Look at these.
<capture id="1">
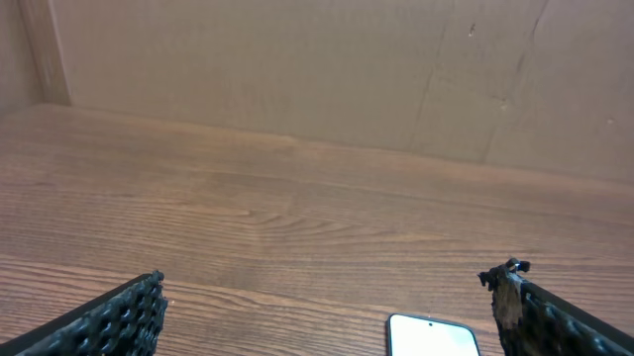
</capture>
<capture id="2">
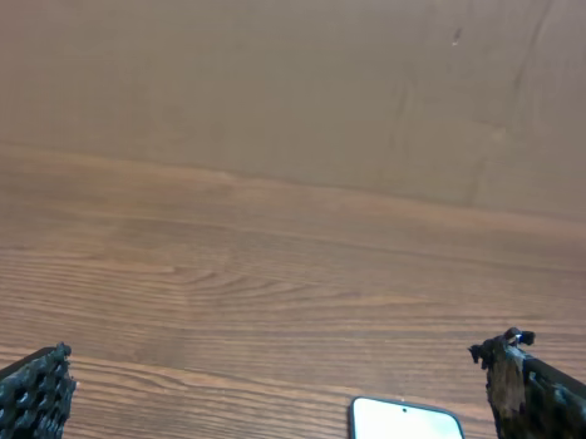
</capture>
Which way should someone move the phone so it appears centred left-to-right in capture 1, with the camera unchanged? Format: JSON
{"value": "left"}

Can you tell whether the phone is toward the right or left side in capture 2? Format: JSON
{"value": "right"}

